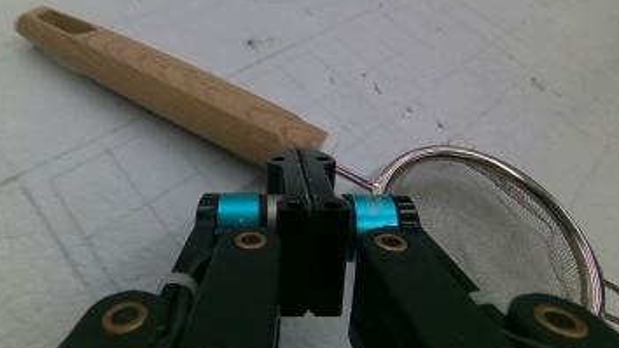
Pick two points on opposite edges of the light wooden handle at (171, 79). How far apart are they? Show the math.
Actual span ~ 2.1 cm
Edges: (155, 112), (181, 59)
Span in pixels = sqrt((181 - 155)**2 + (112 - 59)**2) = 59 px
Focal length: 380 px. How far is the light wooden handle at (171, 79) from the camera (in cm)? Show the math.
Depth = focal length * actual span / span in pixels = 380 * 2.1 / 59 = 13.5 cm
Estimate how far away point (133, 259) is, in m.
0.11
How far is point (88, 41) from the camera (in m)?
0.13
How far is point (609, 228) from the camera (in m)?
0.14
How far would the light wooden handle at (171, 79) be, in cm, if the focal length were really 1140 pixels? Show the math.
Depth = focal length * actual span / span in pixels = 1140 * 2.1 / 59 = 40.6 cm
